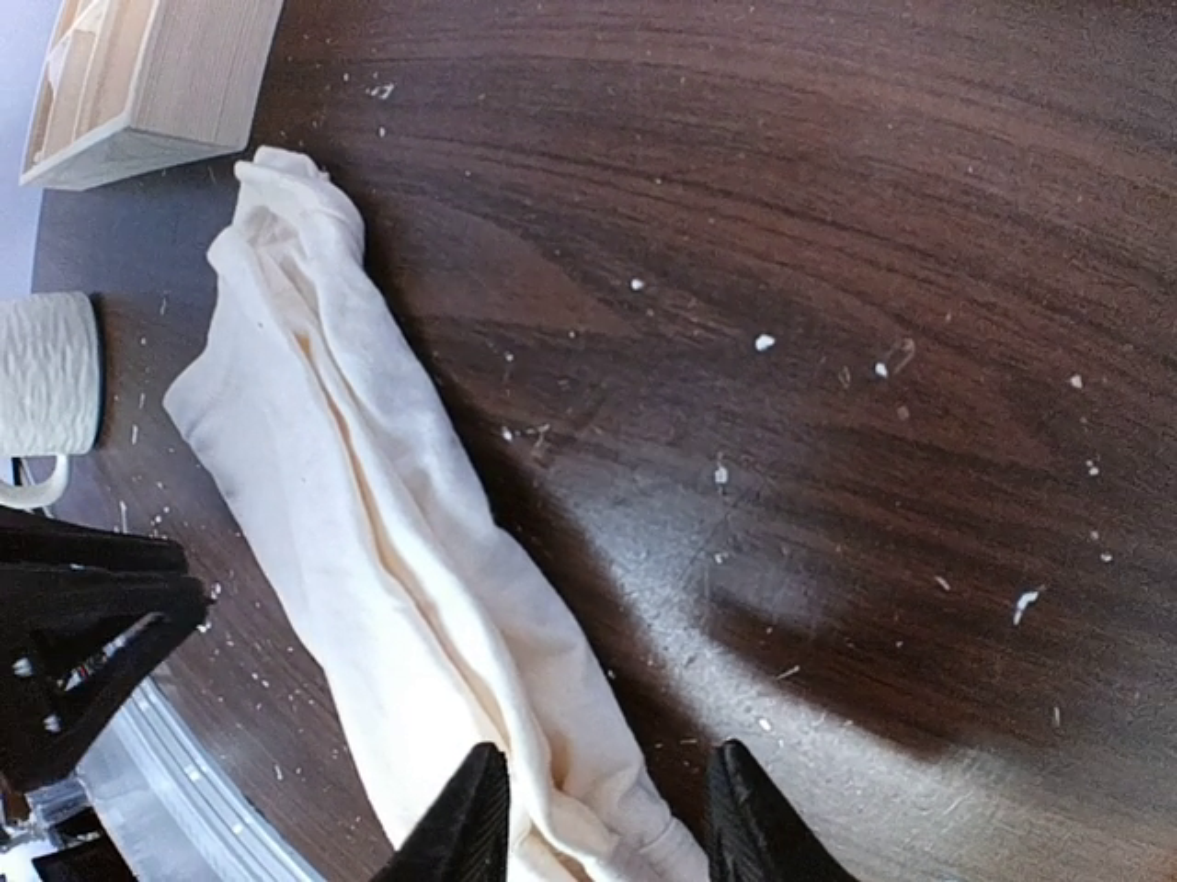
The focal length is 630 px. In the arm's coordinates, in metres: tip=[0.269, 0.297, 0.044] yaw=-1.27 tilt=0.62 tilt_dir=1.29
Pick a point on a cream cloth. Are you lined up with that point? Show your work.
Cream cloth: pixel (447, 647)
Spot straight below the gripper: (690, 687)
Error right in the picture: about -0.044 m
Error up in the picture: about 0.010 m
Picture right, in the arm's axes = (cos(yaw), sin(yaw)) = (cos(-1.27), sin(-1.27)) = (0.296, -0.955)
Picture up, in the arm's axes = (-sin(yaw), cos(yaw)) = (0.955, 0.296)
Move = error right * picture right + error up * picture up = -0.044 * (0.296, -0.955) + 0.010 * (0.955, 0.296) = (-0.003, 0.045) m
Target = tip + move = (0.269, 0.297) + (-0.003, 0.045) = (0.266, 0.342) m
Distance to move = sqrt((-0.003)^2 + 0.045^2) = 0.045 m
Lined up (within 0.02 m)? 0.045 >= 0.02, so no
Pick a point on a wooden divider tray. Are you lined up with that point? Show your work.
Wooden divider tray: pixel (149, 81)
Spot straight below the gripper: (690, 687)
Error right in the picture: about -0.158 m
Error up in the picture: about 0.169 m
Picture right, in the arm's axes = (cos(yaw), sin(yaw)) = (cos(-1.27), sin(-1.27)) = (0.296, -0.955)
Picture up, in the arm's axes = (-sin(yaw), cos(yaw)) = (0.955, 0.296)
Move = error right * picture right + error up * picture up = -0.158 * (0.296, -0.955) + 0.169 * (0.955, 0.296) = (0.115, 0.201) m
Target = tip + move = (0.269, 0.297) + (0.115, 0.201) = (0.384, 0.498) m
Distance to move = sqrt(0.115^2 + 0.201^2) = 0.232 m
Lined up (within 0.02 m)? 0.232 >= 0.02, so no
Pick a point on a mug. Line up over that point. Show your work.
Mug: pixel (56, 381)
Spot straight below the gripper: (690, 687)
Error right in the picture: about -0.340 m
Error up in the picture: about 0.078 m
Picture right, in the arm's axes = (cos(yaw), sin(yaw)) = (cos(-1.27), sin(-1.27)) = (0.296, -0.955)
Picture up, in the arm's axes = (-sin(yaw), cos(yaw)) = (0.955, 0.296)
Move = error right * picture right + error up * picture up = -0.340 * (0.296, -0.955) + 0.078 * (0.955, 0.296) = (-0.026, 0.348) m
Target = tip + move = (0.269, 0.297) + (-0.026, 0.348) = (0.243, 0.645) m
Distance to move = sqrt((-0.026)^2 + 0.348^2) = 0.349 m
Lined up to begin with (within 0.02 m)? 0.349 >= 0.02, so no
